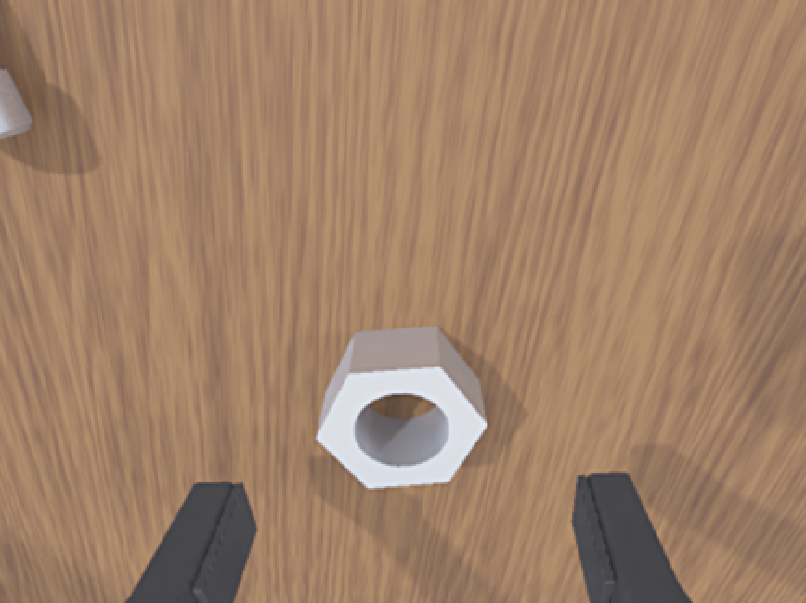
Would you say the spot at pixel [268, 505] is left or right of the gripper?
=> left
How far is the nut from where the fingertips are? (Unit: centimeters) Number only.
=> 2.0
how far sideways is the spot at pixel [647, 379] from the tool tip
(Unit: centimeters)
=> 5.7 to the right
Quick check: fingertips to the spot at pixel [268, 505], along the approach axis, how far? (Unit: centimeters) Number only.
=> 2.5
